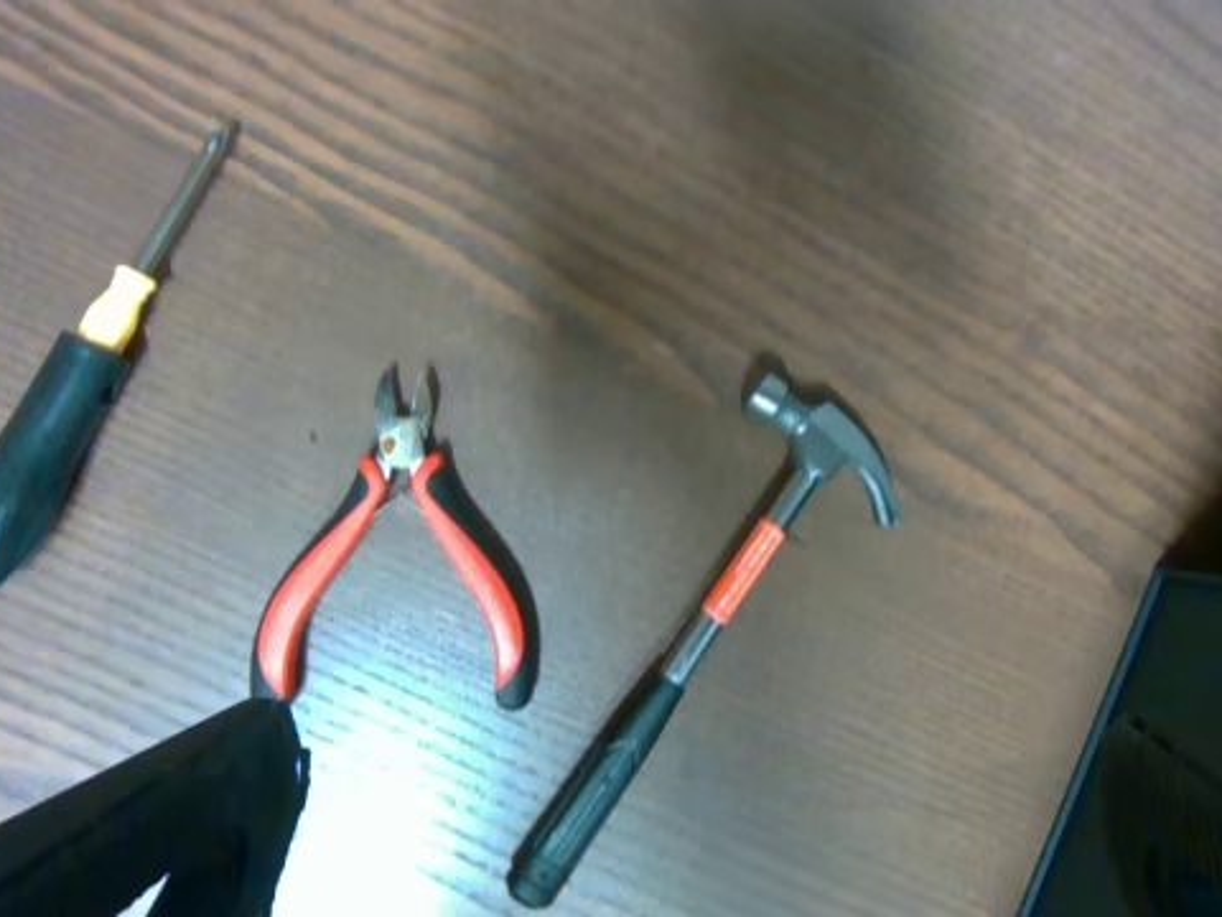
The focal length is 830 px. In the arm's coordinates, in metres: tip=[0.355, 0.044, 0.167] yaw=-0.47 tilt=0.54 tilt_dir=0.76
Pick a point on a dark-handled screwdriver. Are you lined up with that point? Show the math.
Dark-handled screwdriver: at (6, 505)
Spot straight below the gripper: (592, 591)
Error right in the image ≈ -0.161 m
Error up in the image ≈ 0.026 m
Image right, in the arm's axes = (cos(yaw), sin(yaw)) = (cos(-0.47), sin(-0.47)) = (0.892, -0.453)
Image up, in the arm's axes = (-sin(yaw), cos(yaw)) = (0.453, 0.892)
Move = error right × image right + error up × image up = -0.161 × (0.892, -0.453) + 0.026 × (0.453, 0.892) = (-0.132, 0.096) m
Goal = tip + move = (0.355, 0.044) + (-0.132, 0.096) = (0.223, 0.140) m
Length of the move = √((-0.132)² + 0.096²) = 0.163 m
Lined up (within 0.02 m)? 0.163 ≥ 0.02, so no
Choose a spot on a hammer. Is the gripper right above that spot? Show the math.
Hammer: at (833, 444)
Spot straight below the gripper: (592, 591)
Error right in the image ≈ 0.077 m
Error up in the image ≈ 0.049 m
Image right, in the arm's axes = (cos(yaw), sin(yaw)) = (cos(-0.47), sin(-0.47)) = (0.892, -0.453)
Image up, in the arm's axes = (-sin(yaw), cos(yaw)) = (0.453, 0.892)
Move = error right × image right + error up × image up = 0.077 × (0.892, -0.453) + 0.049 × (0.453, 0.892) = (0.091, 0.009) m
Goal = tip + move = (0.355, 0.044) + (0.091, 0.009) = (0.446, 0.053) m
Length of the move = √(0.091² + 0.009²) = 0.091 m
Lined up (within 0.02 m)? 0.091 ≥ 0.02, so no
